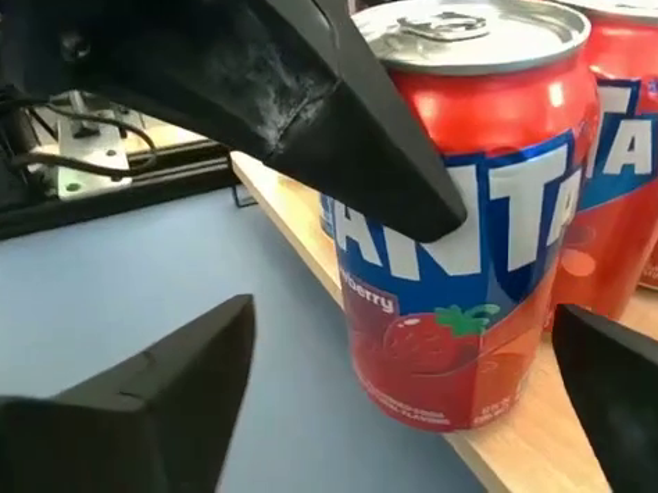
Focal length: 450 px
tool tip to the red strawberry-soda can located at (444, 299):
11 mm
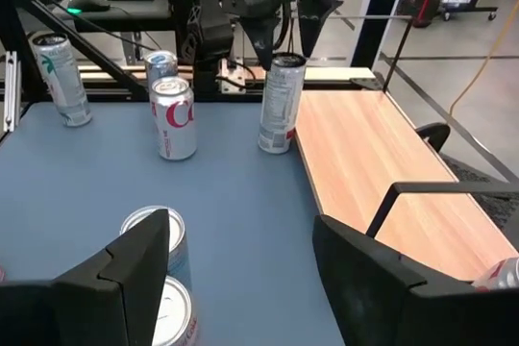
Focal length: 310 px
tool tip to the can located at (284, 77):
379 mm
